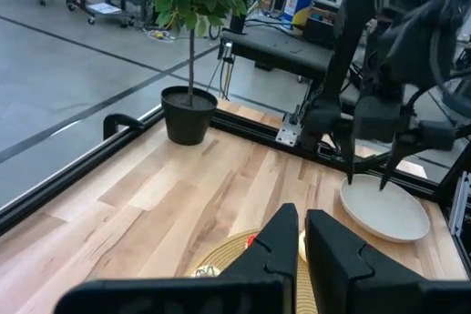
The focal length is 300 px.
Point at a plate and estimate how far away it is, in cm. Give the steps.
Position in the image: (385, 210)
Endpoints: (342, 181), (423, 235)
Size in the image = sqrt((423 - 342)^2 + (235 - 181)^2) = 97 px
Real size ≈ 19.4 cm
Distance = focal length * real size / size in the image = 300 * 19.4 / 97 = 60.0 cm
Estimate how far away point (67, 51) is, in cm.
294.6
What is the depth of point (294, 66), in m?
0.98
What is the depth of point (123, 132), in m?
0.62
